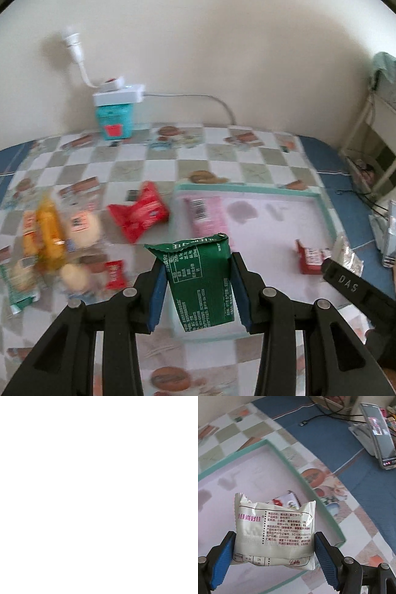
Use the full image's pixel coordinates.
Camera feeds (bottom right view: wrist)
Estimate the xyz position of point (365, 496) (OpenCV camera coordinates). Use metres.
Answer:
(0.135, 0.003, 0.237)

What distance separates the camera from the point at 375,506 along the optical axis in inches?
9.03

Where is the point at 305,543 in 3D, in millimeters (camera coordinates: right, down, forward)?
(7, 39, 103)

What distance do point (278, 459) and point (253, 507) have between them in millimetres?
166

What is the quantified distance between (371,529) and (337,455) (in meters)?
0.166

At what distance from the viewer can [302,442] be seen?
0.288 metres

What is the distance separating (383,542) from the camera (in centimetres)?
20.0

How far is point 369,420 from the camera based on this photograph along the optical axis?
24.6 cm

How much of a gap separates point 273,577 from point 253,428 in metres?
0.332

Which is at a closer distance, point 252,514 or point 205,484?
point 252,514

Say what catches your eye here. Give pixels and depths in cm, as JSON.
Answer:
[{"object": "white packet", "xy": [274, 533], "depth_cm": 10.0}, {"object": "phone", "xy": [378, 435], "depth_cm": 25.2}, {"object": "tray", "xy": [291, 469], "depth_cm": 22.7}]

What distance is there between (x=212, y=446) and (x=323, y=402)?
393 mm

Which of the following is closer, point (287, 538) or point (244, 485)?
point (287, 538)

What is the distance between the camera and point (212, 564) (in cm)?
5.9

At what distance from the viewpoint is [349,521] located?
214 millimetres

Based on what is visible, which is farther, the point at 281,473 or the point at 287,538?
the point at 281,473

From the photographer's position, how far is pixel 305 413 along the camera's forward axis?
0.347m

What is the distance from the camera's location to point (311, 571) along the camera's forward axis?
178mm
